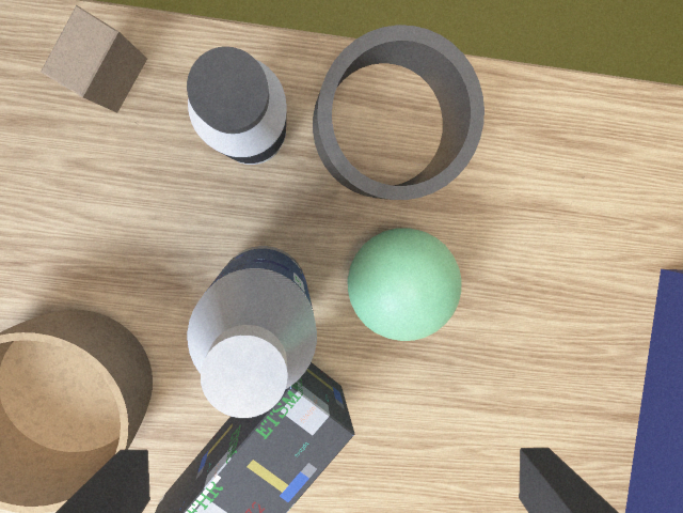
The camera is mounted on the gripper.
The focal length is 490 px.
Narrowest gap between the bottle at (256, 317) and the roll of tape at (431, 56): 5.6 cm
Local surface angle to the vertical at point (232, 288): 27 deg
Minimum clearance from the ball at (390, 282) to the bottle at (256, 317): 2.3 cm
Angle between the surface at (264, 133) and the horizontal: 70 deg
